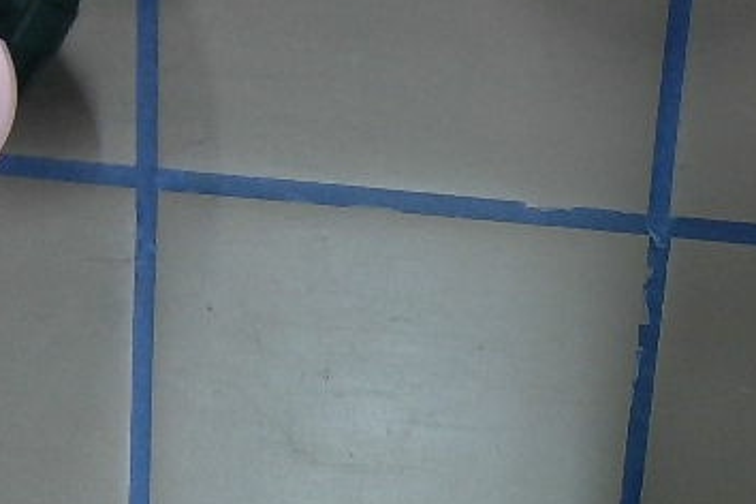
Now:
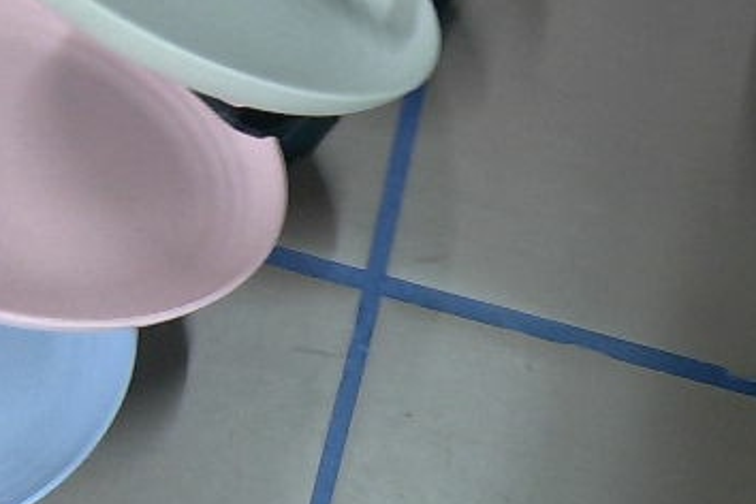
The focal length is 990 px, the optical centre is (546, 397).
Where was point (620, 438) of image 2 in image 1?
[429, 294]
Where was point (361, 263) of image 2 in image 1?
[130, 160]
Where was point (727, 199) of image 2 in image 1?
[488, 24]
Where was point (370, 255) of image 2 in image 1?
[137, 150]
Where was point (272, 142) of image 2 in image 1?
out of view
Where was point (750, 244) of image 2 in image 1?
[521, 68]
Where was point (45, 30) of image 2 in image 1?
out of view
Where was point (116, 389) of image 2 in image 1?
out of view
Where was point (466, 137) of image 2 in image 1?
[208, 7]
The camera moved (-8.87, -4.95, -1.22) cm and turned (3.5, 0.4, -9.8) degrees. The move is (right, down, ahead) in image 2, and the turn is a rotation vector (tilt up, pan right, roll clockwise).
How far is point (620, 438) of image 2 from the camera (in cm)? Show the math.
Same point in image 1: (429, 294)
Lens distortion: small
Without the rotation = (429, 294) rotated by (-3.5, -0.4, 9.8) degrees = (437, 336)
Parallax in x = 437 - 620 = -183 px
Pixels from centre = 437 - 546 = -109 px
Depth = (focal length × move right - pixels from centre × move ahead) / parallax = (990 × (-8.87) - (-109) × (-1.22)) / (-183) = (-8781.3 - 132.98) / (-183) = -8914.28 / (-183) = 48.7 cm
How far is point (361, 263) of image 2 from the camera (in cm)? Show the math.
Same point in image 1: (130, 160)
Lens distortion: small
Without the rotation = (130, 160) rotated by (-3.5, -0.4, 9.8) degrees = (169, 156)
Parallax in x = 169 - 361 = -192 px
Pixels from centre = 169 - 546 = -377 px
Depth = (focal length × move right - pixels from centre × move ahead) / parallax = (990 × (-8.87) - (-377) × (-1.22)) / (-192) = (-8781.3 - 459.94) / (-192) = -9241.24 / (-192) = 48.1 cm
